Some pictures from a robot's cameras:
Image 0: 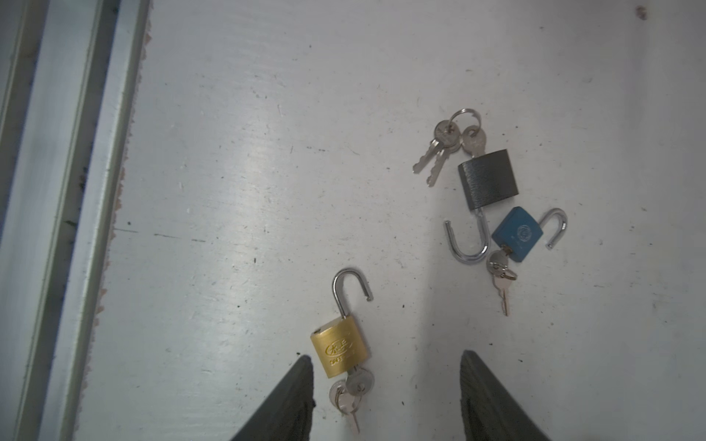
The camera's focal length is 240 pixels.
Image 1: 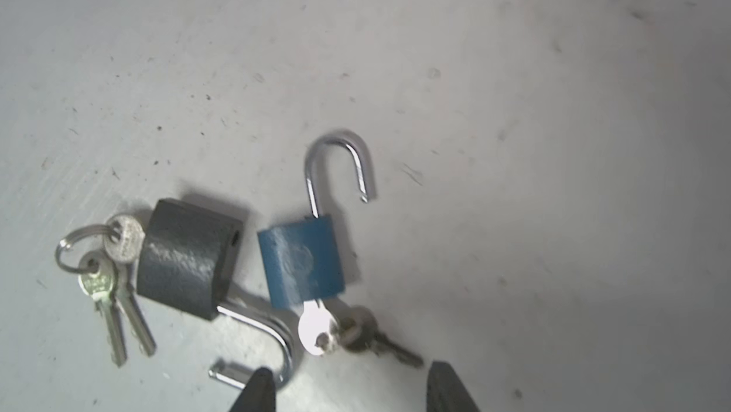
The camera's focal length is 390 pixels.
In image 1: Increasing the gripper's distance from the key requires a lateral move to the right.
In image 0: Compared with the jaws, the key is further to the right in the image.
